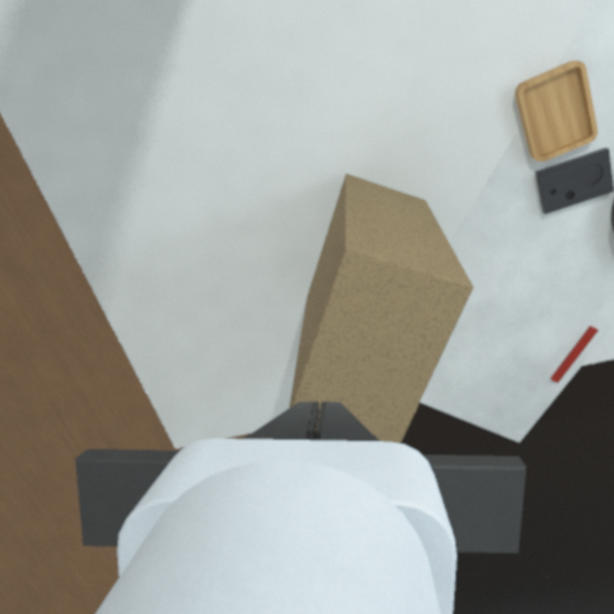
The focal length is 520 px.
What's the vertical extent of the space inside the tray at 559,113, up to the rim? 8 mm.
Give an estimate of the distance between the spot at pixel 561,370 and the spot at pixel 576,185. 215 mm.
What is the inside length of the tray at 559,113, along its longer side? 64 mm.
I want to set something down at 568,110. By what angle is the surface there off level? 0°.
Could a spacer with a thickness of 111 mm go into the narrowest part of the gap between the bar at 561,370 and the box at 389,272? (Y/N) Y.
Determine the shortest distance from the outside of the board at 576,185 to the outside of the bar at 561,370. 147 mm.
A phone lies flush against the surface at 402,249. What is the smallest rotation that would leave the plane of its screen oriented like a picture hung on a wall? 0°.
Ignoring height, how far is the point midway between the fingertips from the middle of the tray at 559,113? 210 mm.
